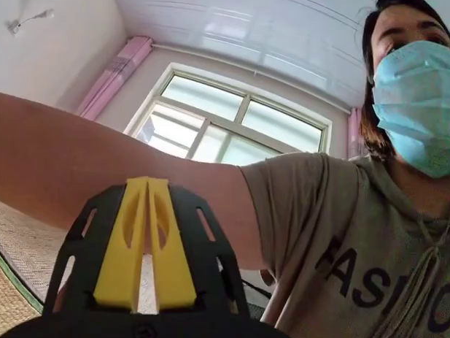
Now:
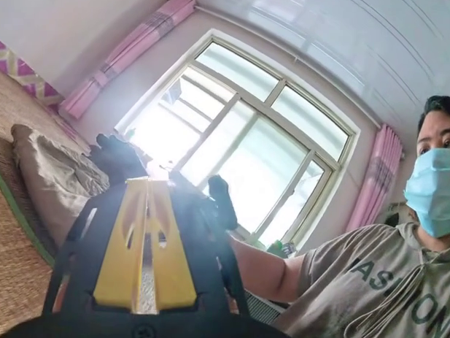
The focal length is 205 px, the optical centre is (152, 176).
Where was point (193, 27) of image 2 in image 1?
[154, 65]
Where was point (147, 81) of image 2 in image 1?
[120, 124]
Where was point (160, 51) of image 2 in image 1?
[130, 94]
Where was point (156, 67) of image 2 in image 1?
[129, 109]
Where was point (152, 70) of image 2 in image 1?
[127, 113]
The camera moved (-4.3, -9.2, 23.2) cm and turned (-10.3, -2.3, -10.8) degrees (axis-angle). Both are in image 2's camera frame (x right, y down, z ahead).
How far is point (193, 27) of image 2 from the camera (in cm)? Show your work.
Same point in image 1: (154, 65)
Lens distortion: too large to triangulate
Estimated depth: about 300.1 cm
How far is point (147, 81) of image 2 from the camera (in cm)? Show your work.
Same point in image 1: (120, 124)
Lens distortion: too large to triangulate
Estimated depth: about 289.7 cm
